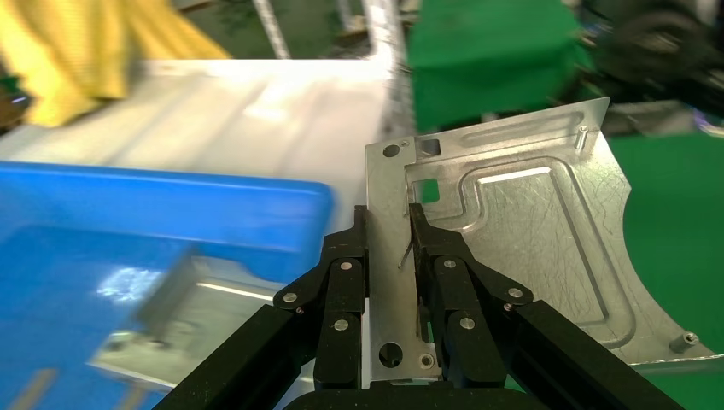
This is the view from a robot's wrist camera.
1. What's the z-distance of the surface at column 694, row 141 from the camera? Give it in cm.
Approximately 66.4 cm
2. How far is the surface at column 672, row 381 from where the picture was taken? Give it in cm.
Approximately 41.4 cm
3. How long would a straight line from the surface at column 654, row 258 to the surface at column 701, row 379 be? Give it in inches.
Approximately 6.8 in
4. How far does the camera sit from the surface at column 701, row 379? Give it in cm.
Approximately 40.7 cm
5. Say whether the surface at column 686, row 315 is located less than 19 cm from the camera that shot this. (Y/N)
N
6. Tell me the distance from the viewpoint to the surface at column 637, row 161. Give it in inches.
Approximately 26.3 in
